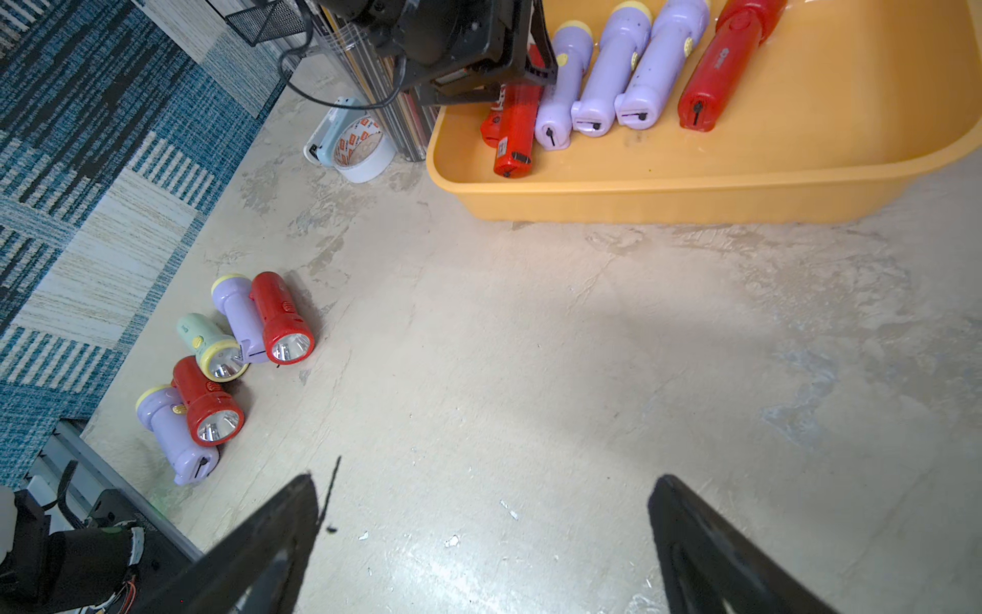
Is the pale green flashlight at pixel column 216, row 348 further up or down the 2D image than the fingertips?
up
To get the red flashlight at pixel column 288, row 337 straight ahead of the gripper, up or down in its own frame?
down
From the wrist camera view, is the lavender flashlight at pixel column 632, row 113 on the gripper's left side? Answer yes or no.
no
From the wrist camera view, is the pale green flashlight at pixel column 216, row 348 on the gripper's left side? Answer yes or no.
yes
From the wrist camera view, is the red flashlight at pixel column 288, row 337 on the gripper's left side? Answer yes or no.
yes
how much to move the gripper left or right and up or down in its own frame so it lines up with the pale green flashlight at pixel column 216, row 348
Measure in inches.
left: 12 inches / down: 5 inches
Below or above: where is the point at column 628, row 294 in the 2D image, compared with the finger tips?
above
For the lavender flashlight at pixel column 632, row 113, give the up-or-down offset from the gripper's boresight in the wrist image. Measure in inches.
up: 4 inches
